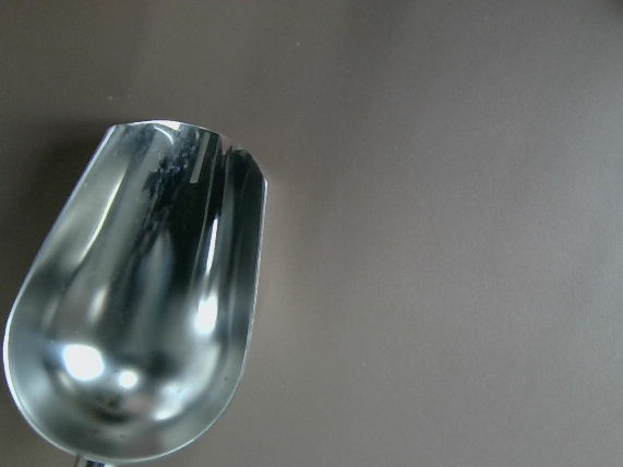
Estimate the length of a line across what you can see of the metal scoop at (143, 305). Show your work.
Real span: about 15.0 cm
Opposite edges: (70, 453), (226, 141)
Span in the image = sqrt((226 - 70)^2 + (453 - 141)^2) = 349 px
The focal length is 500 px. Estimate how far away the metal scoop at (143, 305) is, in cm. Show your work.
Depth = focal length * real span / span in the image = 500 * 15.0 / 349 = 21.5 cm
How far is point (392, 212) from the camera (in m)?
0.25
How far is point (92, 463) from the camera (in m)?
0.21
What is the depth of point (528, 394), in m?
0.28
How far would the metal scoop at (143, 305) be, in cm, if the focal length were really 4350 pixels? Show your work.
Depth = focal length * real span / span in the image = 4350 * 15.0 / 349 = 187.0 cm
